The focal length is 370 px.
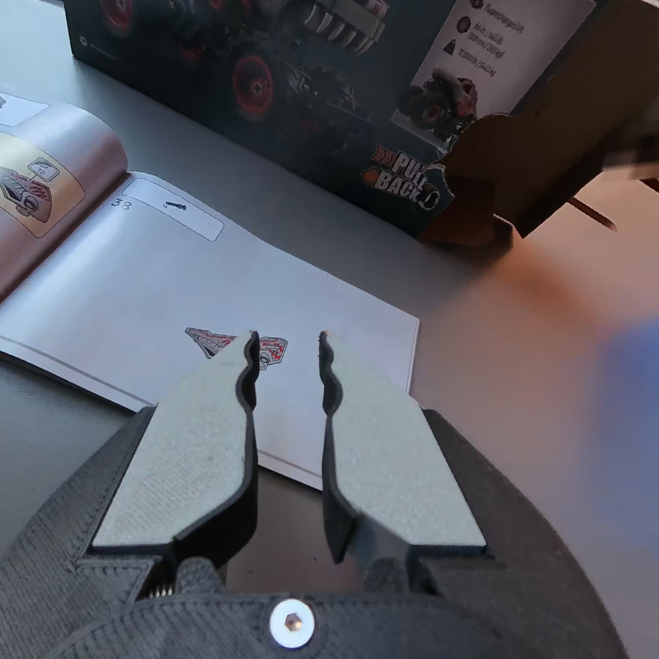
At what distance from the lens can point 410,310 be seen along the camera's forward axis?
249 millimetres

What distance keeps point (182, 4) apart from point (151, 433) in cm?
24.2

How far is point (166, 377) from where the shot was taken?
156 mm

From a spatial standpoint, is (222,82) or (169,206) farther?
(222,82)

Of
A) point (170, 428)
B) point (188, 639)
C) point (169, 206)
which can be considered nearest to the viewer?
point (188, 639)

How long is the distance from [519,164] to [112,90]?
28.7 cm

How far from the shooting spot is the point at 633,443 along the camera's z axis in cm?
27.0

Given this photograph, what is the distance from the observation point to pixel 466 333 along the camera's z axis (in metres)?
0.259

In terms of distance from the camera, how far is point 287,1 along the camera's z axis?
0.675 feet

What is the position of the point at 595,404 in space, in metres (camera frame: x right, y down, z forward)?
(0.182, 0.056, 0.275)

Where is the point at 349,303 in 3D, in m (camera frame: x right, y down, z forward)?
(0.010, -0.014, 0.228)

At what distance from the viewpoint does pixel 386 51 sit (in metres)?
0.213

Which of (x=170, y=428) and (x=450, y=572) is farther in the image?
(x=170, y=428)

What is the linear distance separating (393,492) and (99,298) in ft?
0.501

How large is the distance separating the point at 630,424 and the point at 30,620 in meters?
0.347

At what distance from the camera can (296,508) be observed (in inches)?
5.97

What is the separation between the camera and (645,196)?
0.543 m

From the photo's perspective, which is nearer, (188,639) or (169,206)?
(188,639)

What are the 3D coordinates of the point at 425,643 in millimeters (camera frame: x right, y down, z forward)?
(12, 41, 45)

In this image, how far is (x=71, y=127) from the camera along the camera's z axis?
0.180m

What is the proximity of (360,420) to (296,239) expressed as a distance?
171 millimetres

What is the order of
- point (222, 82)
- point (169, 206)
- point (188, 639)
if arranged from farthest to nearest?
point (222, 82) → point (169, 206) → point (188, 639)

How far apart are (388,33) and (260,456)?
0.716ft
